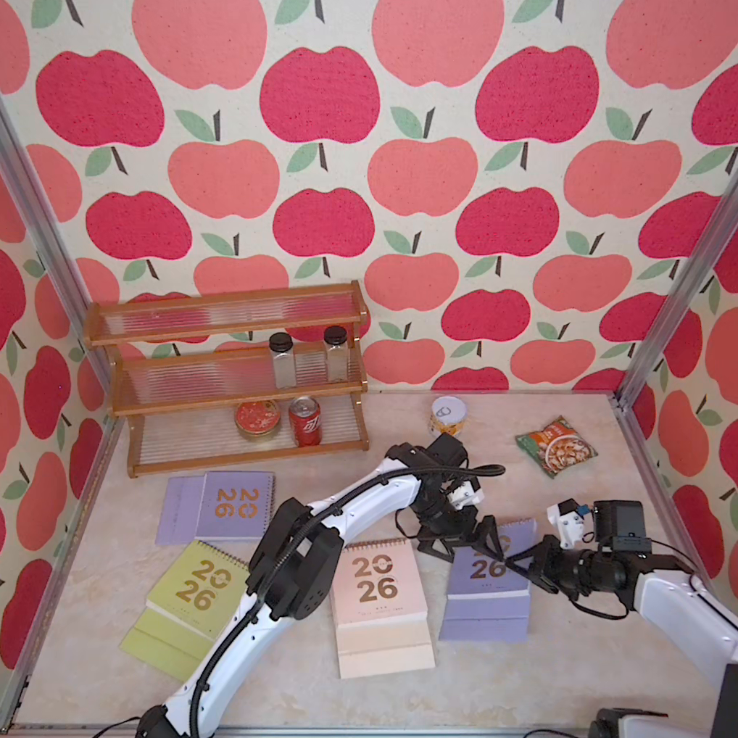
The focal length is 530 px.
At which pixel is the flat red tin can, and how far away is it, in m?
(255, 420), 1.116 m
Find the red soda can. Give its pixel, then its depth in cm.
(307, 413), 104.0 cm
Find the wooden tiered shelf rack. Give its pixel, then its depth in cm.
(222, 376), 117.9 cm
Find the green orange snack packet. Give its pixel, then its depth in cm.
(562, 448), 109.4 cm
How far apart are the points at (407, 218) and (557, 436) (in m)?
0.527
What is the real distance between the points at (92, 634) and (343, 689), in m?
0.426
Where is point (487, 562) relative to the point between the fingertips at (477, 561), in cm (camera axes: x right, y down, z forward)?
1.1, -0.3, -2.5
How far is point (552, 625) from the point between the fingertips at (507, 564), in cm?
13.3
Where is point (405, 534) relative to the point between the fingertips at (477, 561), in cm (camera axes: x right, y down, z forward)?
-13.3, -6.0, -7.8
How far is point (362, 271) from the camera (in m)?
1.043
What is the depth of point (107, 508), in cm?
104.5
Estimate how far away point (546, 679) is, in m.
0.837
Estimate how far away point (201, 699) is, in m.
0.646
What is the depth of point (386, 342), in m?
1.164
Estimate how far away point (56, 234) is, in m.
0.958
